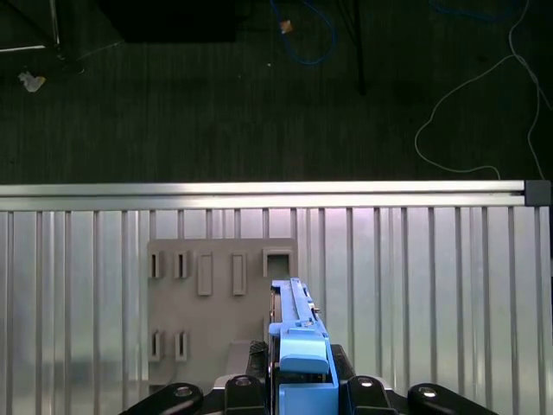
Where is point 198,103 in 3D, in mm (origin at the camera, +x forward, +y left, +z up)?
(1303, 300, 414)

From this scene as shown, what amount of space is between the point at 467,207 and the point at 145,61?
1.255 metres

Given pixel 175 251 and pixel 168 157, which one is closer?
pixel 175 251

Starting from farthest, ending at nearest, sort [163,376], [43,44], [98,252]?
[43,44]
[98,252]
[163,376]

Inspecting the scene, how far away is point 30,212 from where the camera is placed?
1.553 feet

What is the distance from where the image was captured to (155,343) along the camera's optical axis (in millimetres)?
454

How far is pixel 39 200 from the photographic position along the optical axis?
0.474m

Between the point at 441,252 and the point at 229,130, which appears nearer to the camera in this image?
the point at 441,252

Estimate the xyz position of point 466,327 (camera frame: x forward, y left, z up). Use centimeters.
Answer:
(49.5, -27.7, -16.9)

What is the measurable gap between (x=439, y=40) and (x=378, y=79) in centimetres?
29.6

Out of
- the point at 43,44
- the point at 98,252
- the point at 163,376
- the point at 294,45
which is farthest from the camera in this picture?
the point at 294,45

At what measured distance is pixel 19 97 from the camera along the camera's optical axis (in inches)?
50.21

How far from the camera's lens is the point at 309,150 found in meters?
1.314

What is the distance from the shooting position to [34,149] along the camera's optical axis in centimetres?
127.7

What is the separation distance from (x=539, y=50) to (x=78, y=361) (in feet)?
5.987

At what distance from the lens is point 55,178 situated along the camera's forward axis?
1280 mm

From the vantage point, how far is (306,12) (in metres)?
1.319

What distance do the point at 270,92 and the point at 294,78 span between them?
0.107 meters

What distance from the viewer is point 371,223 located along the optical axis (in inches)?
19.32

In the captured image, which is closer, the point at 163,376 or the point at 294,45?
the point at 163,376

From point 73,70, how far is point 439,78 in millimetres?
1416

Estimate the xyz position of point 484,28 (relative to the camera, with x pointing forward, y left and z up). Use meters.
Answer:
(1.356, -0.833, 0.733)

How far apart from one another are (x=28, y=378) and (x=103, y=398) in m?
0.106
